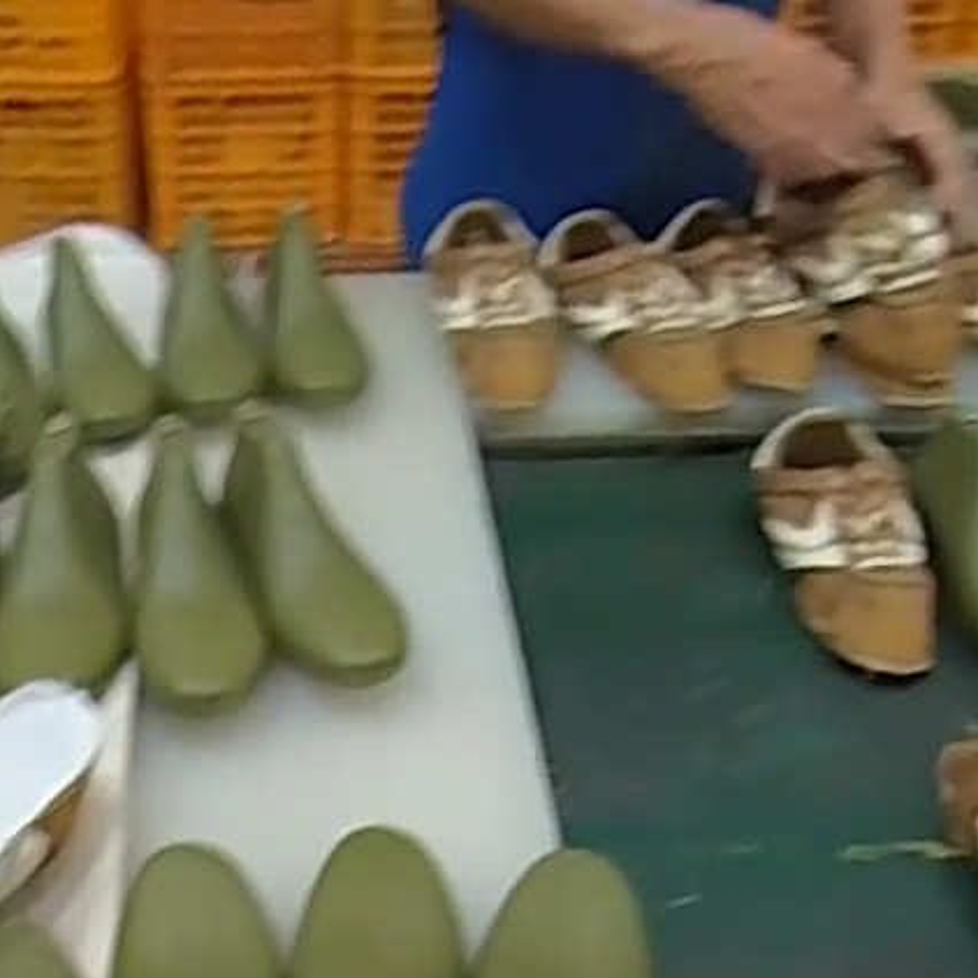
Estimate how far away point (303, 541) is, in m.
0.870
